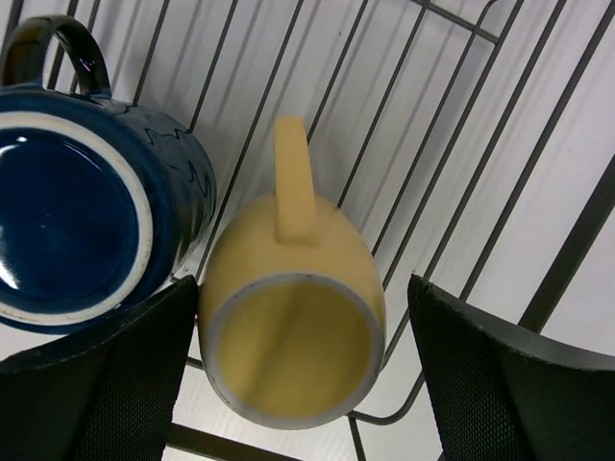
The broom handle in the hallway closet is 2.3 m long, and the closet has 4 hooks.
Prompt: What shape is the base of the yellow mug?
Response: Round, like a circle

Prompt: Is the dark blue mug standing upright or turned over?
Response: It is turned over, with its underside showing.

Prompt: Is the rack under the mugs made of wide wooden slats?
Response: No, thin dark wires

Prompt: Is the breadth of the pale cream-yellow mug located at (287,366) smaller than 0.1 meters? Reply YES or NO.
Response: YES

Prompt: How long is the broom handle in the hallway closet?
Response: 2.3 m

